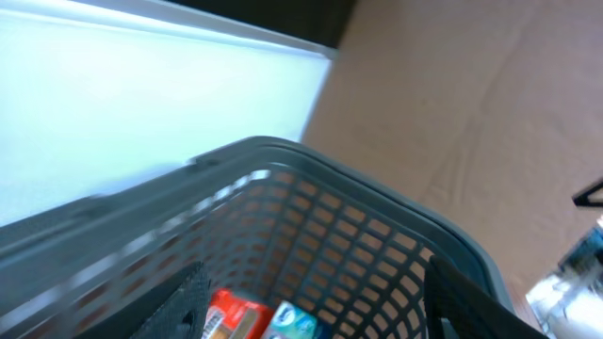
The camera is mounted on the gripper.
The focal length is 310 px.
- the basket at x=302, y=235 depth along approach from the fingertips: 27cm
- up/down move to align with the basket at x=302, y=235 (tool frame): down: 19cm
